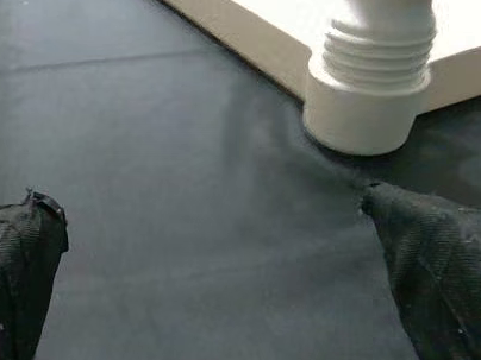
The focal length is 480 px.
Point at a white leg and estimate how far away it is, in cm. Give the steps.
Location: (368, 80)
Edges: (327, 37), (429, 50)
Apparent span = sqrt((429 - 327)^2 + (50 - 37)^2) = 103 px
Physical span: about 4.3 cm
Depth = focal length * physical span / apparent span = 480 * 4.3 / 103 = 20.0 cm
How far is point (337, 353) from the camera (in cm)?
15.1
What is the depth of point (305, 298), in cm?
16.8
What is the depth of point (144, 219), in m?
0.202
